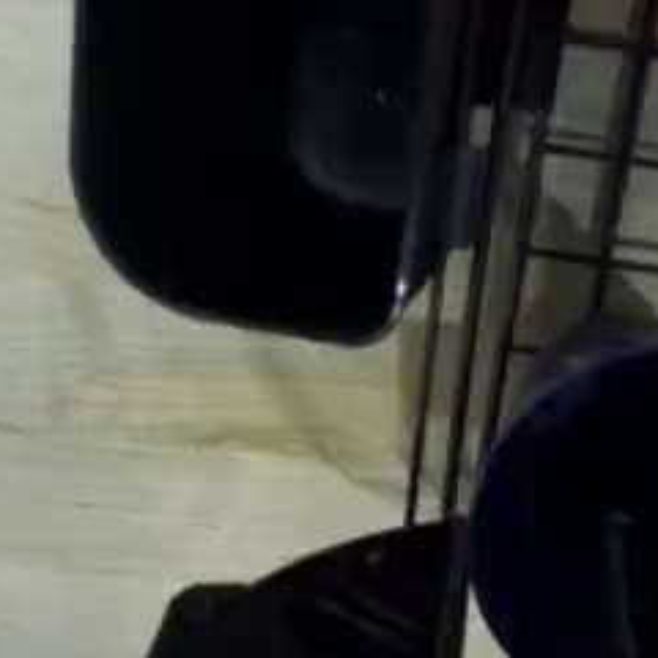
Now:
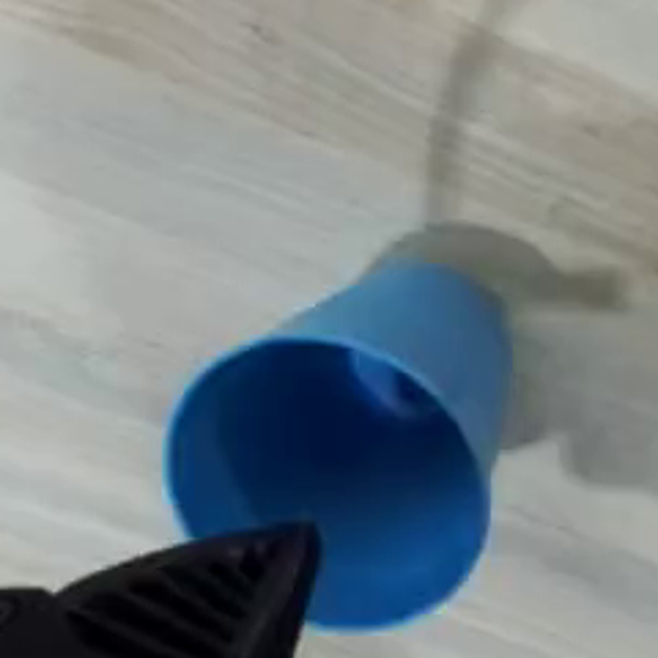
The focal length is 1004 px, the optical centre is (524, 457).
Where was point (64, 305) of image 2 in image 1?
out of view
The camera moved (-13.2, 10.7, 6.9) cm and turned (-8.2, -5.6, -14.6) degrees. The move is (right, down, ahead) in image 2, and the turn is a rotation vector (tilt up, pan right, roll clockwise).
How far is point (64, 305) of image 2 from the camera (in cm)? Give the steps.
Same point in image 1: out of view, so can't triangulate
Depth by eye ≈ 33.1 cm
